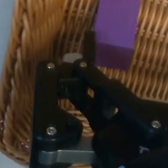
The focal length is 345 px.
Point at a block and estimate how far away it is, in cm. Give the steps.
Pixel: (115, 29)
Edge pixels: (93, 27), (136, 33)
Apparent size = sqrt((136 - 93)^2 + (33 - 27)^2) = 43 px
Actual size ≈ 3.1 cm
Distance from the camera = focal length * actual size / apparent size = 345 * 3.1 / 43 = 24.9 cm
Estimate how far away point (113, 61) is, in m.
0.27
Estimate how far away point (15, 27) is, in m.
0.22
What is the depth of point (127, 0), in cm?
25.2
